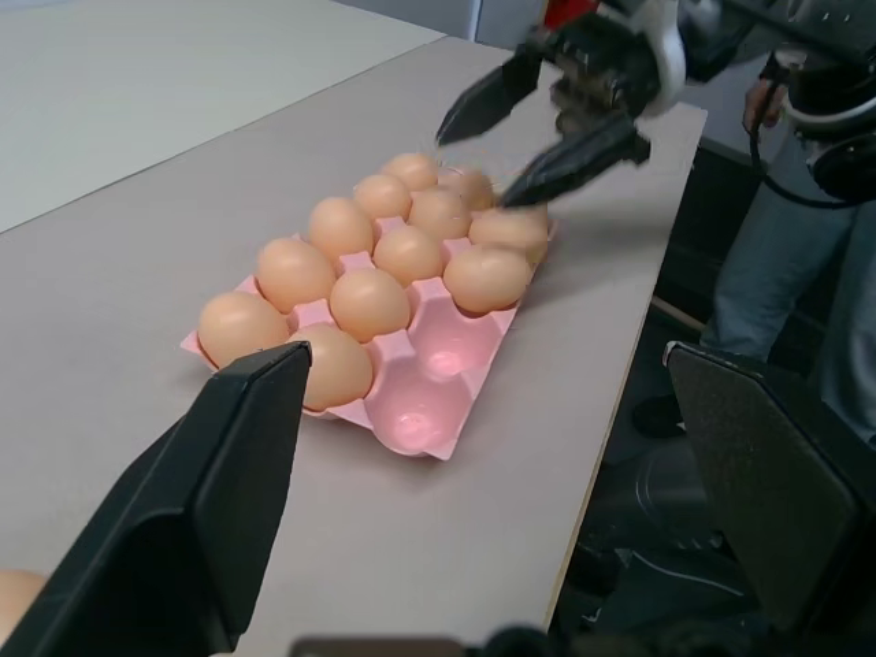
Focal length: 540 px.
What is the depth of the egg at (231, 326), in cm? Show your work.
Physical size ≈ 3.7 cm
Edge pixels: (198, 340), (276, 309)
Size in the image = √((276 - 198)² + (340 - 309)²) = 84 px
Depth = focal length × physical size / size in the image = 540 × 3.7 / 84 = 23.8 cm
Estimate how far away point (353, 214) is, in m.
0.312
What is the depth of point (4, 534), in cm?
19.8
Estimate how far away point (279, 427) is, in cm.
8.5
